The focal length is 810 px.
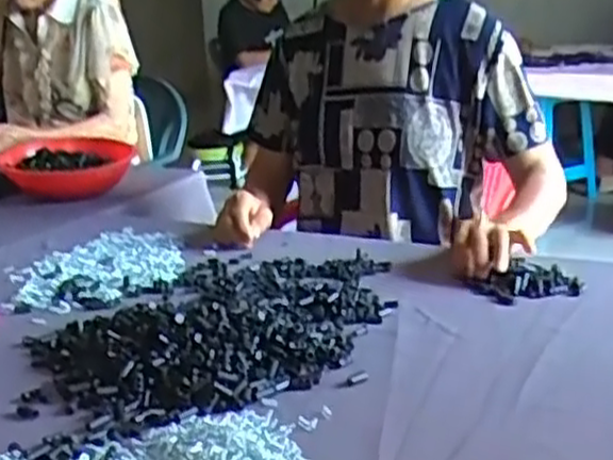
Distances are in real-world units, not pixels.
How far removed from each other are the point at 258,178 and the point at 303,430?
749 millimetres

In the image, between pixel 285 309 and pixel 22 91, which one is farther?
pixel 22 91

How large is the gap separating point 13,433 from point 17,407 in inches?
1.63

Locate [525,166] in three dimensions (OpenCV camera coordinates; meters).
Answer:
(0.317, -0.092, 1.171)

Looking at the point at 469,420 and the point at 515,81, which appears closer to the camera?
the point at 469,420

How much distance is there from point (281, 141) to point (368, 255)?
0.981 ft

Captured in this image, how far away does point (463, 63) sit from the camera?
1.087 metres

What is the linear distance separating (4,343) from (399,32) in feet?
2.064

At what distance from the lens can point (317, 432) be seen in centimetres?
64.0

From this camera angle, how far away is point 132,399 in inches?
26.94

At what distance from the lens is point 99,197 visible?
1.360 metres

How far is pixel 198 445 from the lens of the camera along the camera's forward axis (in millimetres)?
597

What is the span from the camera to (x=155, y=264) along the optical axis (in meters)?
1.025

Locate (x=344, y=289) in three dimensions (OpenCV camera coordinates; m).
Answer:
(0.043, 0.067, 0.916)

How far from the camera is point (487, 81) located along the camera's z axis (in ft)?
3.625

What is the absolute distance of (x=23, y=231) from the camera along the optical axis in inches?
47.09

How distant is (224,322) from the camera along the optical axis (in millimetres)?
746

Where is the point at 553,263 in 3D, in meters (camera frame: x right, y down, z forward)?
(0.301, 0.041, 0.981)

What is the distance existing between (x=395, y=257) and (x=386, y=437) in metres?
0.428

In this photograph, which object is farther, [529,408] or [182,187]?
[182,187]

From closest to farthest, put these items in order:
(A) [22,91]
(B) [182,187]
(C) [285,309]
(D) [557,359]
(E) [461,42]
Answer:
1. (D) [557,359]
2. (C) [285,309]
3. (E) [461,42]
4. (B) [182,187]
5. (A) [22,91]

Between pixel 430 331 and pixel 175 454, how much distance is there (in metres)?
0.319

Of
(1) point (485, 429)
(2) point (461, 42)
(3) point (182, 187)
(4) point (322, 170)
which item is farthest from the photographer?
(3) point (182, 187)
